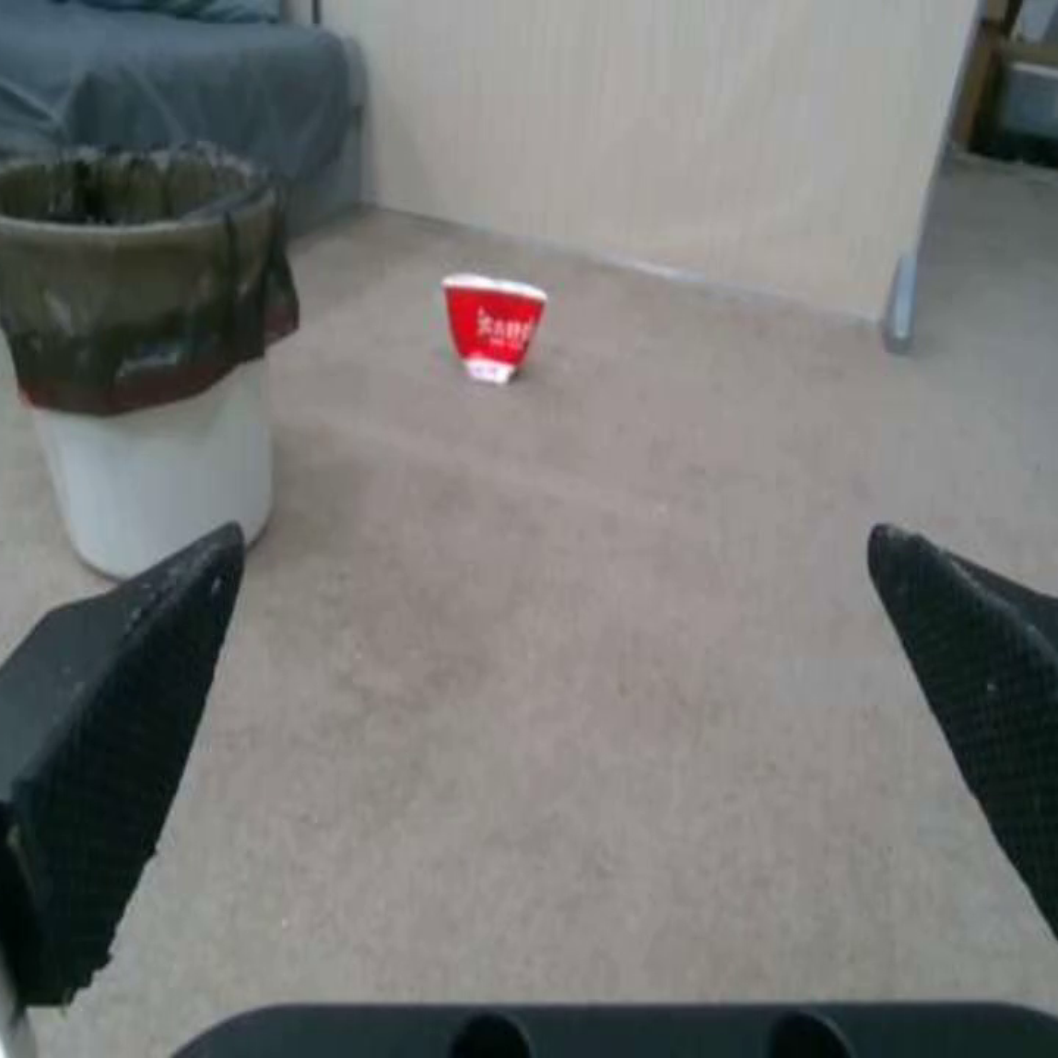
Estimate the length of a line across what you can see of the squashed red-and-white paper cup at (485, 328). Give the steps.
Actual size ≈ 12.3 cm
Edge pixels: (449, 323), (532, 336)
Size in pixels = √((532 - 449)² + (336 - 323)²) = 84 px
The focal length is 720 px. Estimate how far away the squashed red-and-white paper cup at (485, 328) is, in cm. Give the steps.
Depth = focal length × actual size / size in pixels = 720 × 12.3 / 84 = 105.4 cm
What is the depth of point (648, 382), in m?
1.044
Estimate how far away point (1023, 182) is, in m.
2.989
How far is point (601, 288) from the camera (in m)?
1.453
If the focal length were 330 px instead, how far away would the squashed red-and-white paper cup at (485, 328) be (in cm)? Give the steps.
Depth = focal length × actual size / size in pixels = 330 × 12.3 / 84 = 48.3 cm
